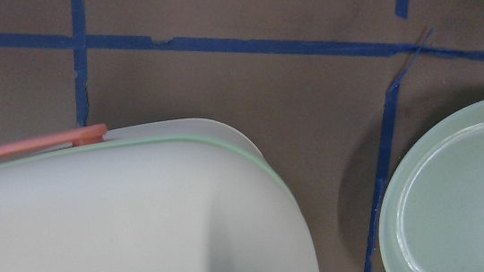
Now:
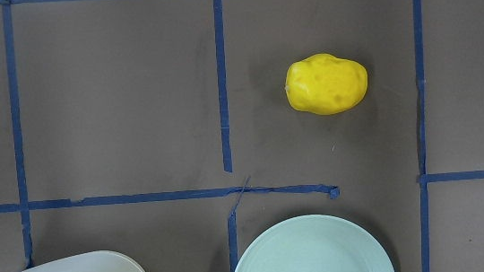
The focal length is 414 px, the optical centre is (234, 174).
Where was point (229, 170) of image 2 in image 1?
[403, 14]
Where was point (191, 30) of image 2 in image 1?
out of view
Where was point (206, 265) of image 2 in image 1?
[343, 160]
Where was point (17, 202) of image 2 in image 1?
[69, 34]
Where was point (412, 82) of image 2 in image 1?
out of view
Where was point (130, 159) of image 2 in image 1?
out of view
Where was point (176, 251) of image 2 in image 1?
[301, 136]
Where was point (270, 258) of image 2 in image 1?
[443, 158]
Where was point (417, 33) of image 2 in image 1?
out of view
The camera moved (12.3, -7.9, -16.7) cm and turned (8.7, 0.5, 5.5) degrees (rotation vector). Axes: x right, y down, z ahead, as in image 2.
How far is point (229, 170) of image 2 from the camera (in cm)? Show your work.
In image 1: (403, 14)
Lens distortion: small
With the camera's turn undone = (403, 14) rotated by (-8.7, -0.5, -5.5) degrees = (379, 69)
Shift in x = 379 − 229 = 150 px
Pixels from centre = 379 − 234 = 145 px
Depth = (focal length × move right − pixels from centre × move ahead) / shift = (414 × 12.3 − 145 × (-16.7)) / 150 = (5092.2 − (-2421.5)) / 150 = 7513.7 / 150 = 50.1 cm
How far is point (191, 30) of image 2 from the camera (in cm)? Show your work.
In image 1: out of view, so can't triangulate
Depth ≈ 48.6 cm
